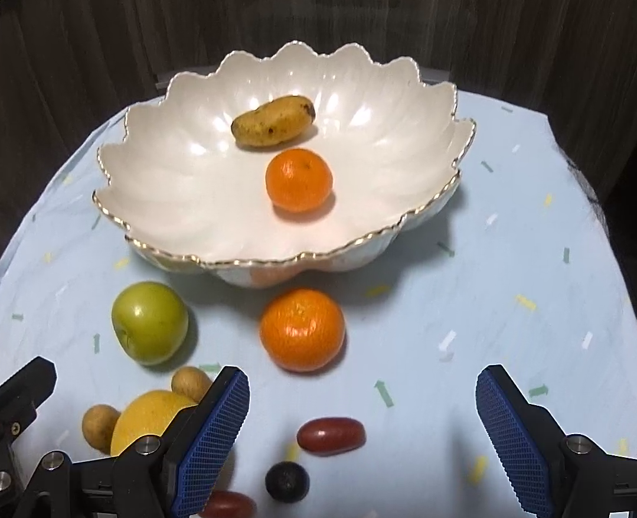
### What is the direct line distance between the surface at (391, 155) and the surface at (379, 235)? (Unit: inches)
~6.0 in

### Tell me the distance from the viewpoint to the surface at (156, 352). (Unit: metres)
~0.183 m

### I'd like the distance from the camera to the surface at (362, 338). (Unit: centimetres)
~20.6 cm

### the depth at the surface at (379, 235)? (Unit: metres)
~0.166 m

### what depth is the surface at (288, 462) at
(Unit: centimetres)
~15.8 cm

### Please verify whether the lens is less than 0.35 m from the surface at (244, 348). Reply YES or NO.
YES

